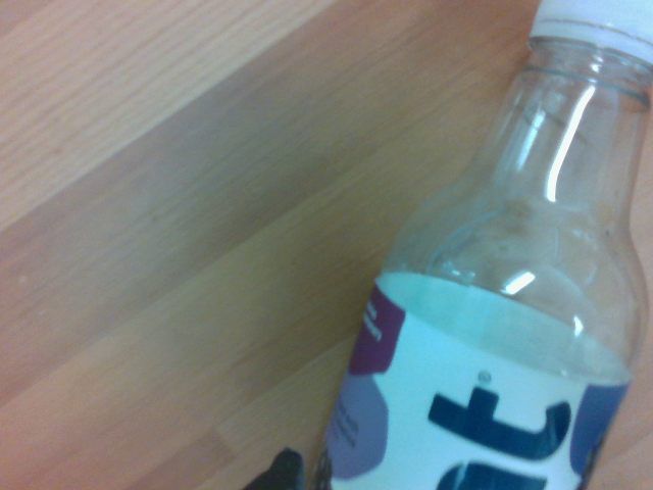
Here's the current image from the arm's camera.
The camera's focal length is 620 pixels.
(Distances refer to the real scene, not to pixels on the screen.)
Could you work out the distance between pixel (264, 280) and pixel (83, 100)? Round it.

0.07m

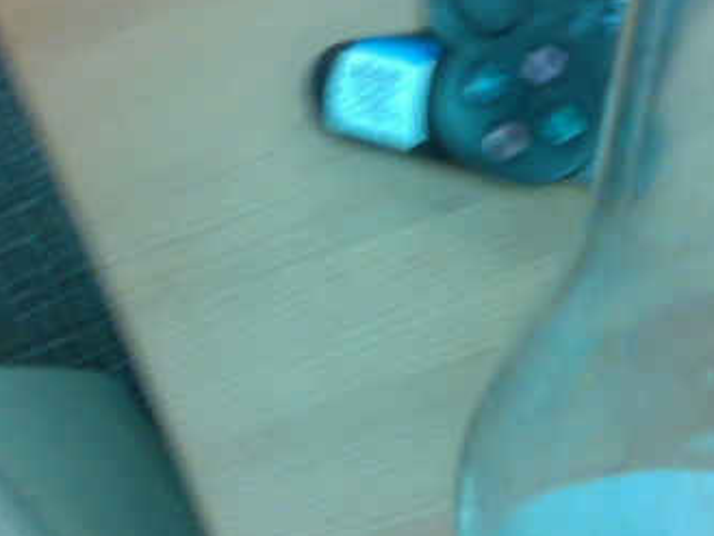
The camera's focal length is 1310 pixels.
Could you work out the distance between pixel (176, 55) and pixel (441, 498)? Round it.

0.14m

